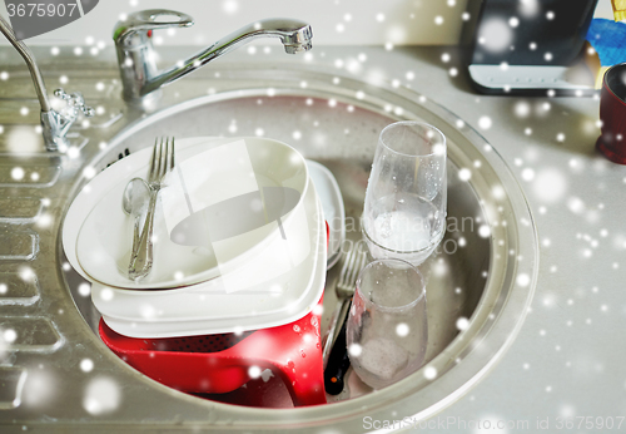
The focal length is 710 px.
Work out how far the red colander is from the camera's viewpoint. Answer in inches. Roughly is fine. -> ~23 inches
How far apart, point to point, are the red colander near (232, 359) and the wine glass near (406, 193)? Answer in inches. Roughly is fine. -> ~9 inches
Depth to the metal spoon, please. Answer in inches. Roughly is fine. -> ~24 inches
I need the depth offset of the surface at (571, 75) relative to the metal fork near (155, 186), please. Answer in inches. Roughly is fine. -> ~7 inches
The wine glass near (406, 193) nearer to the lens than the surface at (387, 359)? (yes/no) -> no
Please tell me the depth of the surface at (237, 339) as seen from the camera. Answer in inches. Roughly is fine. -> ~23 inches
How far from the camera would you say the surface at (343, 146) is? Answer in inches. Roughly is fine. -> ~33 inches
